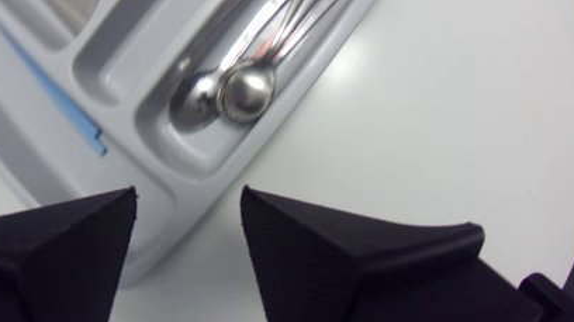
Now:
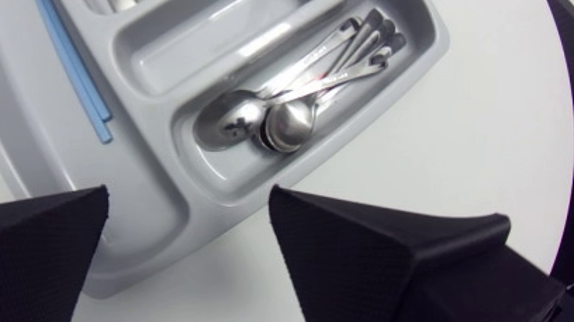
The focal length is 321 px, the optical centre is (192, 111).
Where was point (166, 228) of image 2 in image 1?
[167, 216]
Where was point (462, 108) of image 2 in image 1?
[443, 18]
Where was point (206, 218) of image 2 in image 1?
[192, 200]
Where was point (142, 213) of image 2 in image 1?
[149, 205]
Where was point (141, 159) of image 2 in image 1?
[135, 159]
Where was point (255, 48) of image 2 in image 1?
[191, 31]
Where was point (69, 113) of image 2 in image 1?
[68, 137]
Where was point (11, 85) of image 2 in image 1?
[18, 128]
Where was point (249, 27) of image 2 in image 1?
[192, 12]
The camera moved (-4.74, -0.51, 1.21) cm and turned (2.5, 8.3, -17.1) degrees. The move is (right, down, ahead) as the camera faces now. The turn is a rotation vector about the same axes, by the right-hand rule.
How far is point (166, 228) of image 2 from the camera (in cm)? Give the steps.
Match in image 1: (167, 216)
Lens distortion: too large to triangulate
Depth by eye ≈ 18.7 cm
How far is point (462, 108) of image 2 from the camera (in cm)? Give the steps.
Match in image 1: (443, 18)
Lens distortion: too large to triangulate
Depth by eye ≈ 18.6 cm
